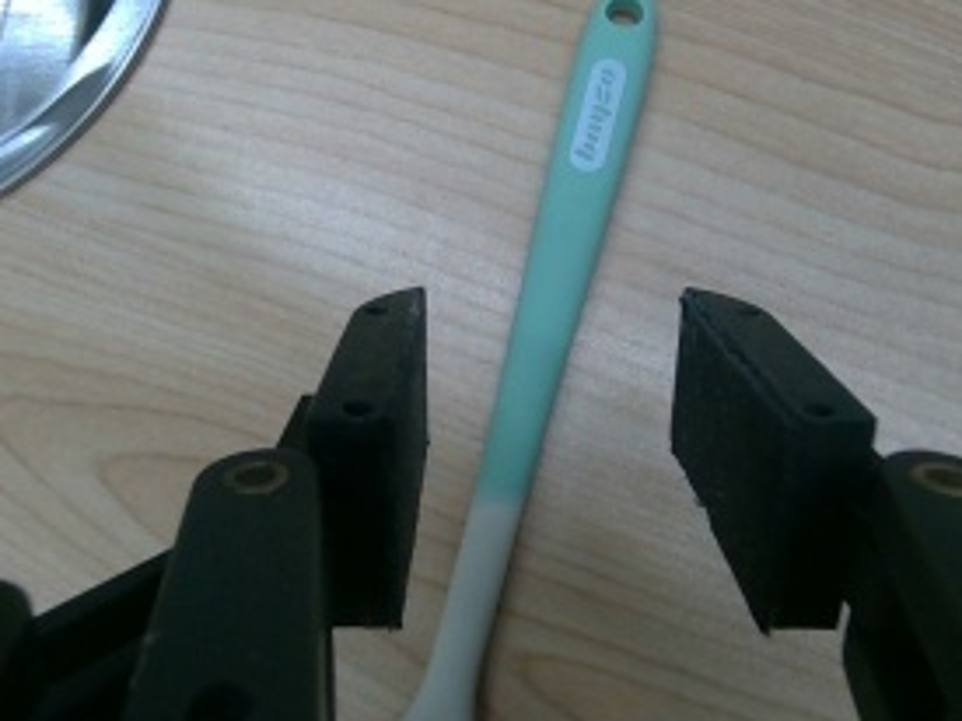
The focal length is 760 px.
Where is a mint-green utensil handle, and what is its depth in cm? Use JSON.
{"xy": [599, 103], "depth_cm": 15.4}
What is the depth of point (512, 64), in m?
0.16
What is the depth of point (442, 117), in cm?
16.2
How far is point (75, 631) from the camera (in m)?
0.06
